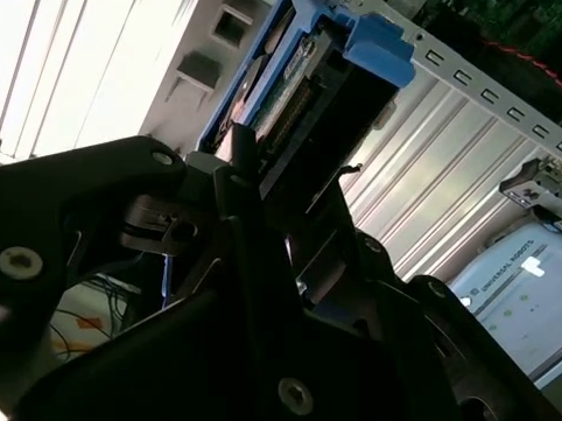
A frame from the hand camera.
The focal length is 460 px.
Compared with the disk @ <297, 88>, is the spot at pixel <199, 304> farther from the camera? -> No.
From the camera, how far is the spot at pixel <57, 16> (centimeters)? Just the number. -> 40.9
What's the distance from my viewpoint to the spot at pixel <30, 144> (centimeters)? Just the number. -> 48.0
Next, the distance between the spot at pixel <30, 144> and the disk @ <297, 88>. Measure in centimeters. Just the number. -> 44.1
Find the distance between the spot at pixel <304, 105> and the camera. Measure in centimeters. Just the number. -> 13.4
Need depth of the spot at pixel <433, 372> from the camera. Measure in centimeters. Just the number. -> 8.5
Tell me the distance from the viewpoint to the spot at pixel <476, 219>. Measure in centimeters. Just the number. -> 54.2
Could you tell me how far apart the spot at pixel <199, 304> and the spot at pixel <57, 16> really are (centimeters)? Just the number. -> 42.9
